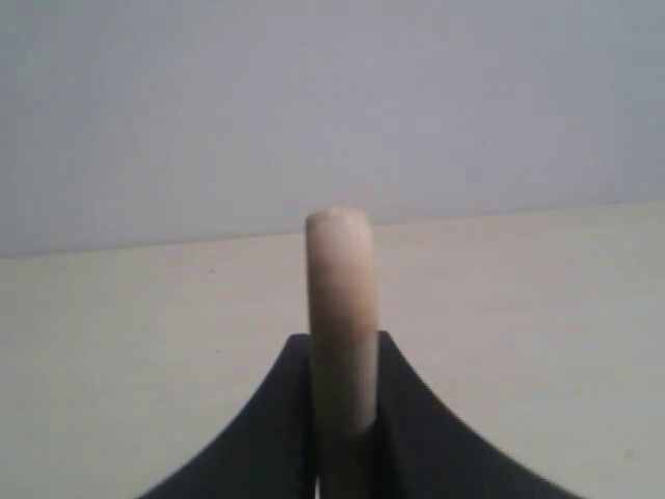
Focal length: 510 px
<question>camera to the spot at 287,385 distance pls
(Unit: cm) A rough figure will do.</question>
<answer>9 cm.</answer>
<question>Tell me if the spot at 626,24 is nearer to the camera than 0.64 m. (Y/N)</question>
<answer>Y.</answer>
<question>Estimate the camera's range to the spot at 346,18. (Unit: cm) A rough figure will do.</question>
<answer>43 cm.</answer>
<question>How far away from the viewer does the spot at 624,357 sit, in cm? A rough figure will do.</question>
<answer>34 cm.</answer>
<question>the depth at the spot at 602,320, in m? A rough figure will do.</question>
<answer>0.37 m.</answer>
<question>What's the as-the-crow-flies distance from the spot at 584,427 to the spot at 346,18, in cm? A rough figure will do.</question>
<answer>35 cm.</answer>
